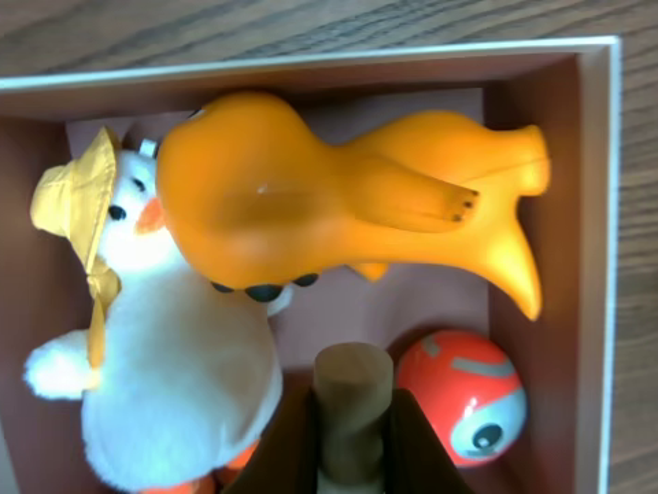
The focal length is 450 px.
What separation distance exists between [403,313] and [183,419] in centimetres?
11.6

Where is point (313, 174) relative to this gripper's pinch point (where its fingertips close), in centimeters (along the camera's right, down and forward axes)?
(-1.0, -5.7, 4.6)

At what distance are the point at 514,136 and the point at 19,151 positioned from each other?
0.175 m

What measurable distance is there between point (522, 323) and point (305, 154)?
12.1cm

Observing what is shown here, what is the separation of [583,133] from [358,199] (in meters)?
0.072

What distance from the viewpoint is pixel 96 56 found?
0.640 ft

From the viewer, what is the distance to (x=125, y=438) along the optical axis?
0.496 feet

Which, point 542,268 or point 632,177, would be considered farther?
point 632,177

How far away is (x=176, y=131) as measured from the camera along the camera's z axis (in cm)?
14.9

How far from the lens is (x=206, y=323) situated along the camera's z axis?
0.161 m

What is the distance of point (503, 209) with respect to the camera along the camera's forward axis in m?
0.155

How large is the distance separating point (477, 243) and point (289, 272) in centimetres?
6.7

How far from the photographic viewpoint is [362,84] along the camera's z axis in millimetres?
163

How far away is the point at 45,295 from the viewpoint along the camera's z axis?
0.554 ft

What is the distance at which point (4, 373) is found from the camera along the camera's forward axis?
14.4cm

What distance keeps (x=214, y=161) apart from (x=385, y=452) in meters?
0.098

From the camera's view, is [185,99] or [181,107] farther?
[181,107]

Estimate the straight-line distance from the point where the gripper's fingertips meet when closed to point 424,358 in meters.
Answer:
0.104

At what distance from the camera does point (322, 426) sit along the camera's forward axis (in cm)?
8.3

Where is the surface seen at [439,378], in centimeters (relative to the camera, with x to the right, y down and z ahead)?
(4.6, 5.5, 18.3)

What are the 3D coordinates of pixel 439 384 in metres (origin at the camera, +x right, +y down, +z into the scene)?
(0.046, 0.057, 0.182)

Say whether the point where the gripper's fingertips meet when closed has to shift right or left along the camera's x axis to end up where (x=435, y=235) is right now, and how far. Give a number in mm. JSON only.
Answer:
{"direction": "right", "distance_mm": 31}

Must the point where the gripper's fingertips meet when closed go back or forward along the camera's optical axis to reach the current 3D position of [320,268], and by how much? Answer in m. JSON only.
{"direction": "forward", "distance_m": 0.061}

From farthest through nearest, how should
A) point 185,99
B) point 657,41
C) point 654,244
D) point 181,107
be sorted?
point 654,244
point 657,41
point 181,107
point 185,99

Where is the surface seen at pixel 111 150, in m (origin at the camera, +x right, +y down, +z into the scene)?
(-0.077, -0.034, 0.162)

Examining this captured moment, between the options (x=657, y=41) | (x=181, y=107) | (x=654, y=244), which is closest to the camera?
(x=181, y=107)
